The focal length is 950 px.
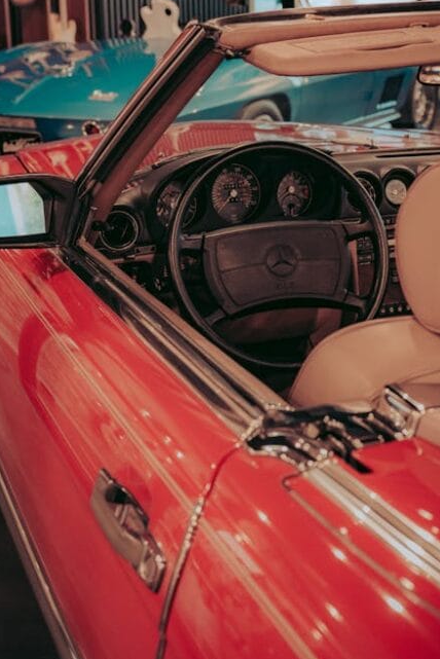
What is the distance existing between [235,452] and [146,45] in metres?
5.48

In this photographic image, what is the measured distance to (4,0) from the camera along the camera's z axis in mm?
8569

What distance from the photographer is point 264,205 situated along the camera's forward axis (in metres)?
2.40

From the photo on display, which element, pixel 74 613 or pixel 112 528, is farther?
pixel 74 613

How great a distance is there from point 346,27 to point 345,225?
925 millimetres

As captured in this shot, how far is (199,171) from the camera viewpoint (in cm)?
225

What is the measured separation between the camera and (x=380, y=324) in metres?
1.53

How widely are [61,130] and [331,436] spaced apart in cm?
408

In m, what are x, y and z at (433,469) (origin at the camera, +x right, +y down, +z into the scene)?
(0.23, 0.15, 1.03)

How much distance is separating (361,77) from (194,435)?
528cm

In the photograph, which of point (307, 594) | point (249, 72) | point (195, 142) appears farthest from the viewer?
point (249, 72)

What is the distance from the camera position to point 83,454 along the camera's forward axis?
136 cm

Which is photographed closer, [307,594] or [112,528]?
[307,594]

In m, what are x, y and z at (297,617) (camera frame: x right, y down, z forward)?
(0.07, 0.26, 0.89)

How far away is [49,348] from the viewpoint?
1592 mm

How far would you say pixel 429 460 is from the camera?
3.45 feet

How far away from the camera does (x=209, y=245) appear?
7.21 ft

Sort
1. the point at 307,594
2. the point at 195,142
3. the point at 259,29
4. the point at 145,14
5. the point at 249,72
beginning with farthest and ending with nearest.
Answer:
the point at 145,14, the point at 249,72, the point at 195,142, the point at 259,29, the point at 307,594

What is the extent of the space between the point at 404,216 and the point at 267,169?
1.00 m

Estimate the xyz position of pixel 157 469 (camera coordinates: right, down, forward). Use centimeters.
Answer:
(-8, 17, 116)

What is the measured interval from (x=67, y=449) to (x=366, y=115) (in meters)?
5.17

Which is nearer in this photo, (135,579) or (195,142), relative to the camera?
(135,579)

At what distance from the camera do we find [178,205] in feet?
7.00
